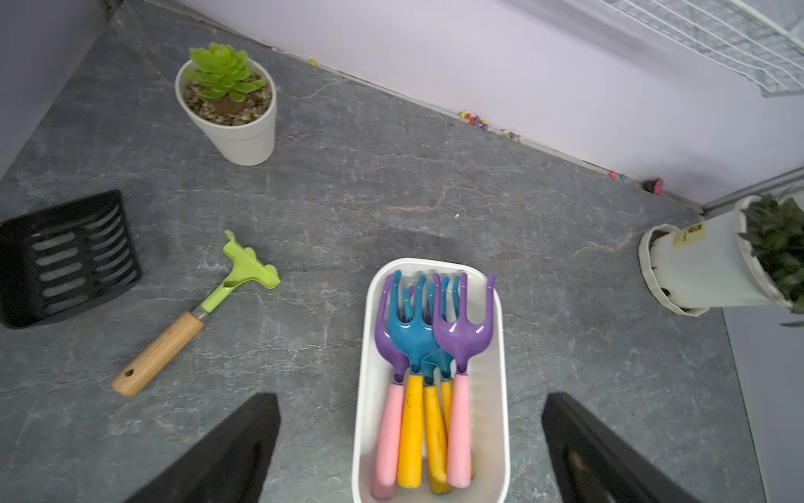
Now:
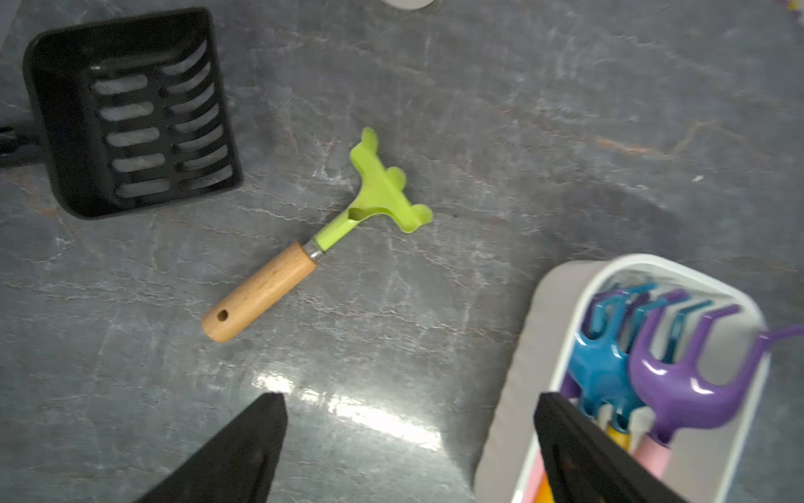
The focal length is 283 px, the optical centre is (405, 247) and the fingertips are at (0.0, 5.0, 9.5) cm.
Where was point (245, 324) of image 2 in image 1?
[149, 377]
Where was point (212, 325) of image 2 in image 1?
[121, 381]
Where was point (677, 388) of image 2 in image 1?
[465, 336]
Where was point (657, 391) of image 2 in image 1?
[455, 343]
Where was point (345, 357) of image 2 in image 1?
[235, 390]
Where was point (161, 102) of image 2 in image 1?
[84, 246]
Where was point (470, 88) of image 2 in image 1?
[300, 197]
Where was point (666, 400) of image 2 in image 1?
[462, 347]
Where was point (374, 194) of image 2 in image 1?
[243, 269]
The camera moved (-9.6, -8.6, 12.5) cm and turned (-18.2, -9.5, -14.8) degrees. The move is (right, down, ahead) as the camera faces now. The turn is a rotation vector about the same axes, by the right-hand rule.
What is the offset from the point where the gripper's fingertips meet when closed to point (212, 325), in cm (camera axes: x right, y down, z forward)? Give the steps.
In image 1: (121, 381)
Lens distortion: small
With the camera's turn undone = (121, 381) rotated by (18.2, 9.5, 14.8) degrees = (204, 217)
Disparity in y = 217 − 325 = -108 px
Pixels from centre = 217 − 247 = -30 px
Depth = (focal length × move down − pixels from centre × move ahead) ÷ disparity = (283 × (-8.6) − (-30) × 12.5) ÷ (-108) = (-2433.8 − (-375)) ÷ (-108) = -2058.8 ÷ (-108) = 19.1 cm
Right of the camera ≈ -13.0 cm
Down from the camera ≈ 4.9 cm
From the fingertips = (right, down, depth) − fingertips = (-13.0, 4.9, 19.1) − (0.0, 5.0, 9.5) = (-13.0, -0.1, 9.6) cm
If I closed now, would that point be between the fingertips? no
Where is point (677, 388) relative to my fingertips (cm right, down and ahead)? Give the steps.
In image 1: (465, 336)
Lens distortion: small
With the camera's turn undone = (465, 336) rotated by (18.2, 9.5, 14.8) degrees = (498, 264)
Disparity in x = 498 − 677 = -179 px
Pixels from centre = 498 − 405 = 93 px
Depth = (focal length × move right − pixels from centre × move ahead) ÷ disparity = (283 × (-9.6) − 93 × 12.5) ÷ (-179) = (-2716.8 − 1162.5) ÷ (-179) = -3879.3 ÷ (-179) = 21.7 cm
Right of the camera ≈ 21.0 cm
Down from the camera ≈ 10.1 cm
From the fingertips = (right, down, depth) − fingertips = (21.0, 10.1, 21.7) − (0.0, 5.0, 9.5) = (21.0, 5.1, 12.2) cm
If I closed now, would that point be between the fingertips? no
